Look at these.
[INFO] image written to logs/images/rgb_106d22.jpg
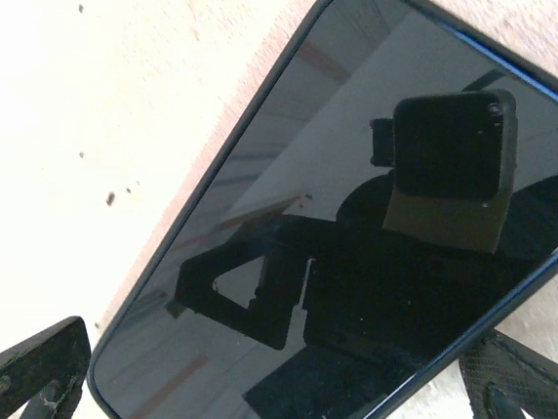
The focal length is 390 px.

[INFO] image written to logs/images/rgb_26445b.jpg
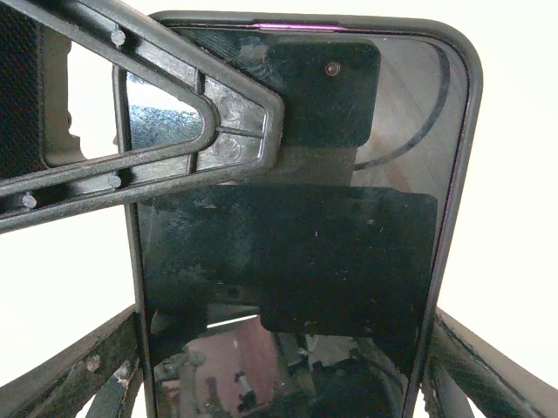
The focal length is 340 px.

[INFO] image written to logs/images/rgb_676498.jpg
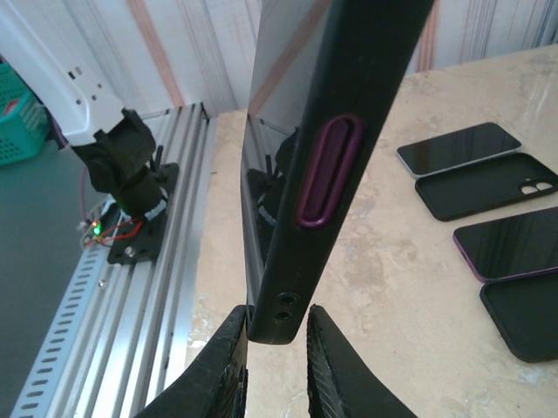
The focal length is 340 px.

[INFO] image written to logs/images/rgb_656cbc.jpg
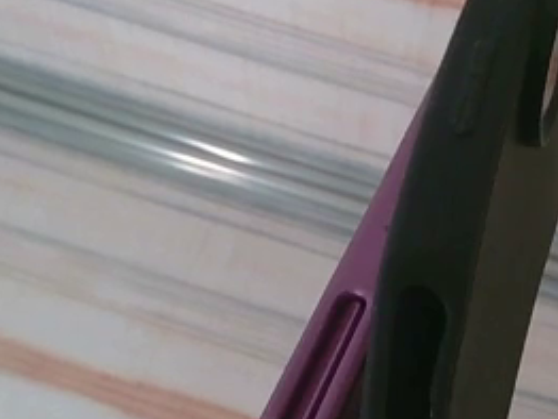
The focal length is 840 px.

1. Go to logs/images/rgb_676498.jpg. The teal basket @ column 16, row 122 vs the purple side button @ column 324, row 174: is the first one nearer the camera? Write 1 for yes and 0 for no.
0
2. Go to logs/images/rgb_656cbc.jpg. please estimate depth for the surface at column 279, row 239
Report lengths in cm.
84.4
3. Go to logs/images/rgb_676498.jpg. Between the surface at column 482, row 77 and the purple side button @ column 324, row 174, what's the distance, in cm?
67.4
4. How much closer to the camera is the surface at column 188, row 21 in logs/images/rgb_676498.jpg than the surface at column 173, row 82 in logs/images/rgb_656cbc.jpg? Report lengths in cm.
19.3
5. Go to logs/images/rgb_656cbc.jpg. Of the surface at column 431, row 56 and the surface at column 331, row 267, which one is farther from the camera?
surface at column 331, row 267
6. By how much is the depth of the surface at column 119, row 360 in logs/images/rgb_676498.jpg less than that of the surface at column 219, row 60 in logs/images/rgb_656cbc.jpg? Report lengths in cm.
40.7
